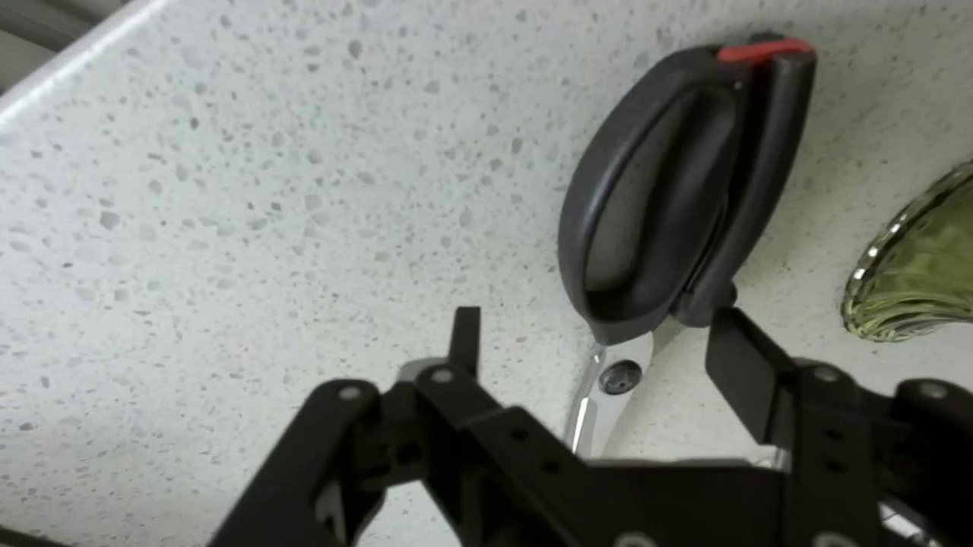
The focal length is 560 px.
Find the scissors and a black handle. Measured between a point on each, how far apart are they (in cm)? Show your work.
Scissors: pixel (687, 158), depth ~ 16.0 cm
Black handle: pixel (623, 310), depth ~ 19.6 cm
Offset in the image plane ~ 4.7 cm
Depth offset = 19.6 - 16.0 = 3.6 cm
Straight-line distance = sqrt(offset in the image plane**2 + depth offset**2) = sqrt(4.7**2 + 3.6**2) = 5.9 cm
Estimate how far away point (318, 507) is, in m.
0.085
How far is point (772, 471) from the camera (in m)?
0.095
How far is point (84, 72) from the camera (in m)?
0.121
